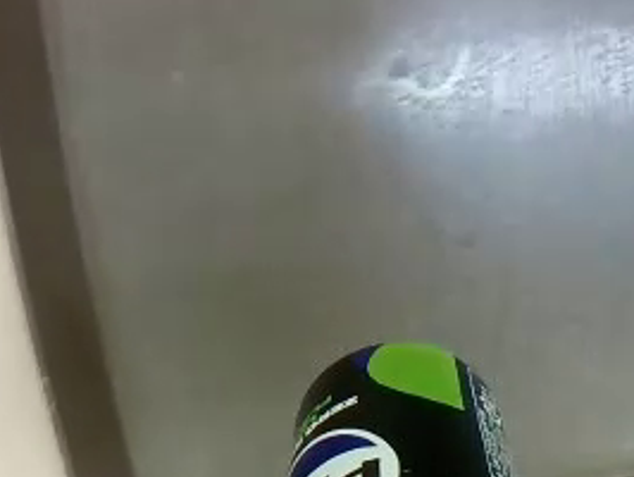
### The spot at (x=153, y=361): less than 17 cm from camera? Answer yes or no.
No.

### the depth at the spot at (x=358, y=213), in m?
0.317 m.

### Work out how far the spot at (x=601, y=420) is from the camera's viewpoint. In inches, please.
13.0 in.

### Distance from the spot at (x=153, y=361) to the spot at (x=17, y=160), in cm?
9.4 cm.

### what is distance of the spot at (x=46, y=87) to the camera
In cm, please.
31.0 cm.

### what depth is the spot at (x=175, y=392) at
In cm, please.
33.5 cm.

